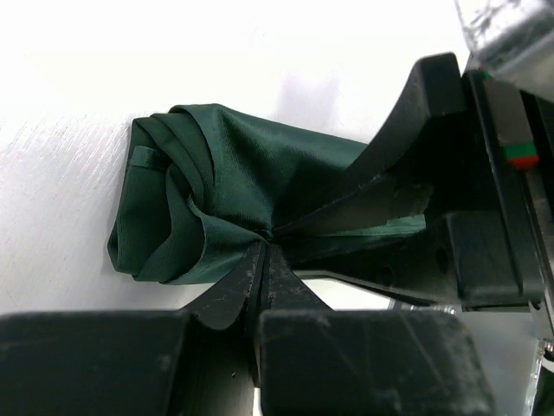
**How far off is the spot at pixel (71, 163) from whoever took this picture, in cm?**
13.0cm

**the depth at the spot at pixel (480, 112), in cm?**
8.7cm

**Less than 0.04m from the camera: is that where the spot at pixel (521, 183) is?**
no

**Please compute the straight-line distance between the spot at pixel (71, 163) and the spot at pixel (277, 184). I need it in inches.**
3.6in

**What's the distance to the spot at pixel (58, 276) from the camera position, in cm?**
13.0cm

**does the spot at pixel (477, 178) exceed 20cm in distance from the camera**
no

